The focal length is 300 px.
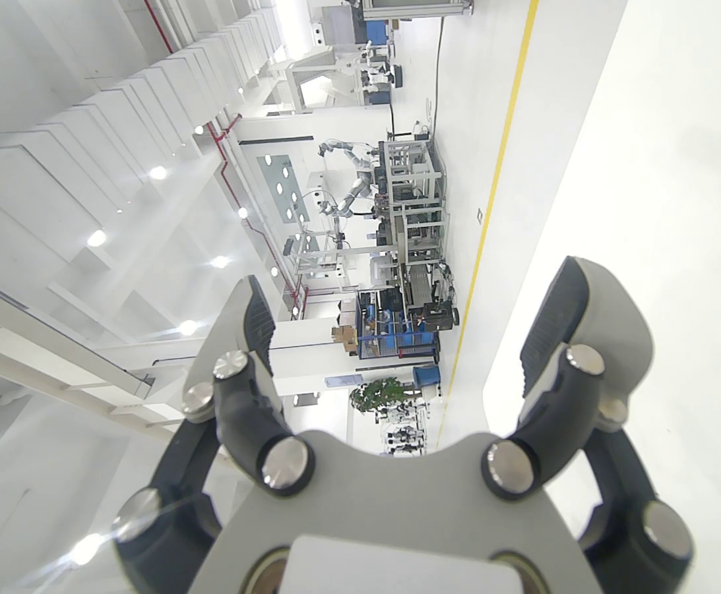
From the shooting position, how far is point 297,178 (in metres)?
5.946

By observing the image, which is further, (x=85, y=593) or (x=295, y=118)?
(x=295, y=118)

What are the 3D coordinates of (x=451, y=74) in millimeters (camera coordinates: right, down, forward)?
(1046, -2572, 2927)

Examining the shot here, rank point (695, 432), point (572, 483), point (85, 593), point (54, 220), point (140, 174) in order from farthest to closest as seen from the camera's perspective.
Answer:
point (85, 593)
point (140, 174)
point (54, 220)
point (572, 483)
point (695, 432)

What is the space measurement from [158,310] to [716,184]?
18.748ft

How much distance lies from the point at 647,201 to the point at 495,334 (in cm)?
267.5

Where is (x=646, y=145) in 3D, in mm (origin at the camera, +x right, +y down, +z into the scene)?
(231, -122, 192)

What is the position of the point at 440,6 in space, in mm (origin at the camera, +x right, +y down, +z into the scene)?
(653, -2379, 2022)

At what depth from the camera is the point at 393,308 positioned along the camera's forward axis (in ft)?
17.248

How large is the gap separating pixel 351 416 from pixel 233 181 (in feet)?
18.699

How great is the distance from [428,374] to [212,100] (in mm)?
5560

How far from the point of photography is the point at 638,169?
0.203 metres

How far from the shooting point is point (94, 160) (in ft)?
9.041

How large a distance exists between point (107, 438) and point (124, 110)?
4.491 metres

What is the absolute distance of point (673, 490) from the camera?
9.15 inches

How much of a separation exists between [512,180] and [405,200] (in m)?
2.159

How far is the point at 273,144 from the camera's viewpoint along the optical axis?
18.358ft

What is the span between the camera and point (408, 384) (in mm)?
6221

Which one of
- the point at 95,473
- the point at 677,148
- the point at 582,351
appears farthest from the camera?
the point at 95,473

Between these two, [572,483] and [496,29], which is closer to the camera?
[572,483]

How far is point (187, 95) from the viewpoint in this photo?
3.246 m

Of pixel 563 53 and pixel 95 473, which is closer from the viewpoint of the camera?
pixel 563 53

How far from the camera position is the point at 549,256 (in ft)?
1.225
